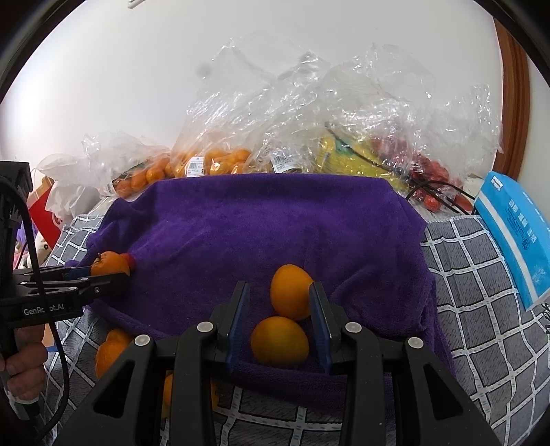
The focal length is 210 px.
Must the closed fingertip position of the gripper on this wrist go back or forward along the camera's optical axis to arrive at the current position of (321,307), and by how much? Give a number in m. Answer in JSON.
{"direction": "back", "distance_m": 0.039}

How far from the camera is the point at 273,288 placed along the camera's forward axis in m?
0.140

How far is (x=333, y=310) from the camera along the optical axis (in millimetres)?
89

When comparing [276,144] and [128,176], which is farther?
[128,176]

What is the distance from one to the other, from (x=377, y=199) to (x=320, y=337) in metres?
0.164

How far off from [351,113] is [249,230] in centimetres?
20.1

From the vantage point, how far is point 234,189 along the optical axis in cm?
25.7

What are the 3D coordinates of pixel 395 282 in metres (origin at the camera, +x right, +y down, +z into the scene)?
(0.083, 0.035, 0.132)

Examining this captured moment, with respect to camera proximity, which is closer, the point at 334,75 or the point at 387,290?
the point at 387,290

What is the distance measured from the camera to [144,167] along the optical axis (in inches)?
14.09

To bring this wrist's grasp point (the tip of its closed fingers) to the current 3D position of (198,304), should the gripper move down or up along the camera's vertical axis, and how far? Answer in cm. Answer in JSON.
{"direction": "down", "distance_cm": 2.2}

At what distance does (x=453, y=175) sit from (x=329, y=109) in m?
0.205

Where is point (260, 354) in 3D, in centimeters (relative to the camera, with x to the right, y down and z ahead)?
(-1.1, 6.8, 10.4)

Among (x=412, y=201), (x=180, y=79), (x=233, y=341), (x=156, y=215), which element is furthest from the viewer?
(x=180, y=79)

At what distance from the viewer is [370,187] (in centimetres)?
20.7

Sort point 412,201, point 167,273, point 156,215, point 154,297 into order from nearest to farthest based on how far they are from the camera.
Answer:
point 154,297 → point 167,273 → point 412,201 → point 156,215

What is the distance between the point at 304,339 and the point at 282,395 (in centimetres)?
3.6

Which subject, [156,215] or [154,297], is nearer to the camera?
[154,297]

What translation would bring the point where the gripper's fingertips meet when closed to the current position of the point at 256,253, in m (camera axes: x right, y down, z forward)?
(-0.022, -0.018, 0.066)

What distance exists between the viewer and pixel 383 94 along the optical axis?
0.180 m

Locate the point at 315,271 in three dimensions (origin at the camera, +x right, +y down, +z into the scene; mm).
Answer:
(29, 31, 171)

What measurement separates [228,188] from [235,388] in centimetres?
22.1

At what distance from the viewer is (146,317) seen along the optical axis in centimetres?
14.9

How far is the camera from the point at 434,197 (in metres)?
0.212

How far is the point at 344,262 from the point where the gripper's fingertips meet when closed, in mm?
71

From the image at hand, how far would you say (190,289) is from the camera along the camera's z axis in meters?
0.170

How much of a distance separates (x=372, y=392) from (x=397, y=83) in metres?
0.255
